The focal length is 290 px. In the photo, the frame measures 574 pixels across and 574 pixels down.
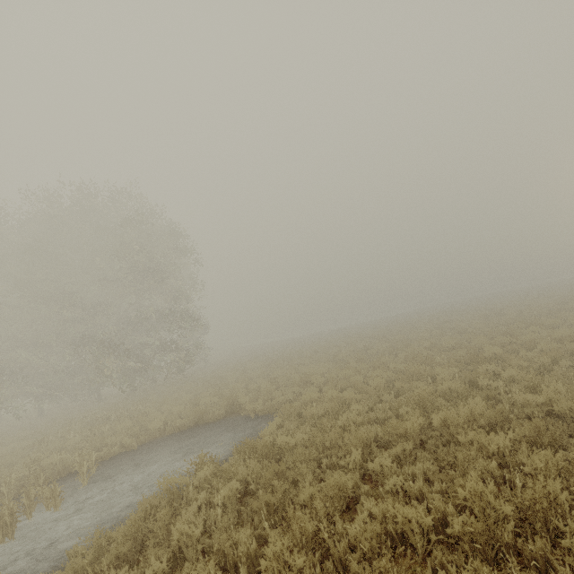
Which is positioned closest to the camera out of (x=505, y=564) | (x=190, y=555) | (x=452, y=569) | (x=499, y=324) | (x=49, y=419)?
(x=452, y=569)

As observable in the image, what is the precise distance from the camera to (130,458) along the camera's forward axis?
994 centimetres

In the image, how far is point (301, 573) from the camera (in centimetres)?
369

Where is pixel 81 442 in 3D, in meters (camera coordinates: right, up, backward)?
(-8.37, -6.32, -11.66)

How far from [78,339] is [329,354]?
17344mm

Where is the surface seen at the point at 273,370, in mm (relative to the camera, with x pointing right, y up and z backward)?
(-870, -5611, -19203)

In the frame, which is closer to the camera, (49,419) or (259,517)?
(259,517)

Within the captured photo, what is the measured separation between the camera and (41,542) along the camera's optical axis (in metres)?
6.18

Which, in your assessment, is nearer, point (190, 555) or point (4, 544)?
point (190, 555)

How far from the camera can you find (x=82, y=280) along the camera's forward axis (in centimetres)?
2214

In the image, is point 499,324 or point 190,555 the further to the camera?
point 499,324

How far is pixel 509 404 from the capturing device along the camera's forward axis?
6.96 meters

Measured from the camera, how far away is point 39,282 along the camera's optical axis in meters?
19.5

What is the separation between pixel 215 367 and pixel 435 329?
2080cm

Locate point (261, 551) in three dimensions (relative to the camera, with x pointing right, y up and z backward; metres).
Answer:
(-0.37, -3.86, -4.20)

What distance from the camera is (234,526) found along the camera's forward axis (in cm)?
482

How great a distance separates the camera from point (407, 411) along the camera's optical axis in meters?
8.05

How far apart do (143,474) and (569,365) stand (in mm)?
12976

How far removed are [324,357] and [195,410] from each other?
10.4 metres

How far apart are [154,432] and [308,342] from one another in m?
25.7

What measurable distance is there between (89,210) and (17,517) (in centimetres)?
2023

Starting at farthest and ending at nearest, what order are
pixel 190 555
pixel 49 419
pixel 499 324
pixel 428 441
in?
pixel 49 419
pixel 499 324
pixel 428 441
pixel 190 555

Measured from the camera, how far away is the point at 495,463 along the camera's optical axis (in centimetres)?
468
